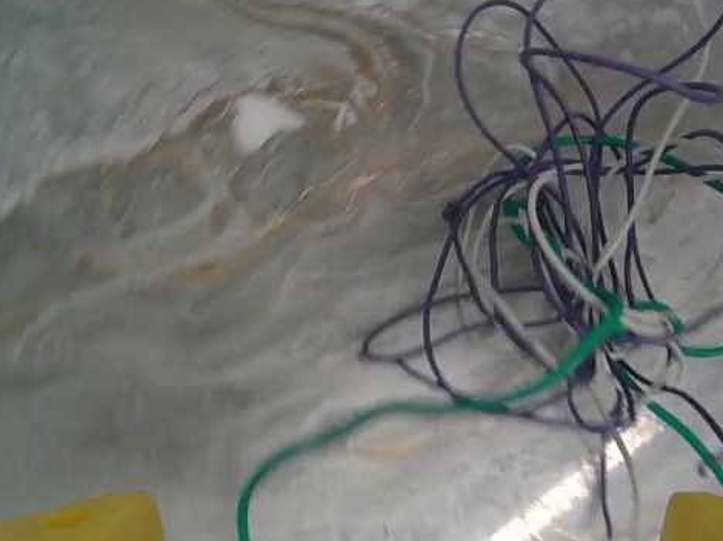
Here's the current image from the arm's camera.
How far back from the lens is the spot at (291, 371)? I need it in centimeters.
Maybe 18.6 centimeters.

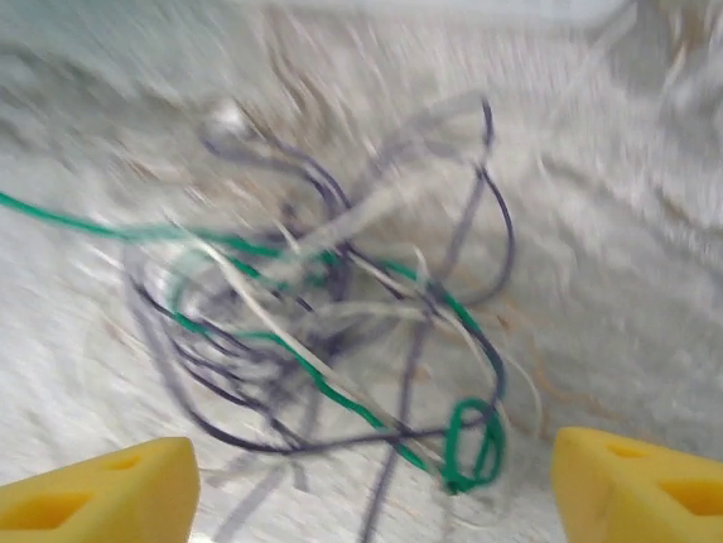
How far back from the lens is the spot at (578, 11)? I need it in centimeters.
Maybe 17.5 centimeters.

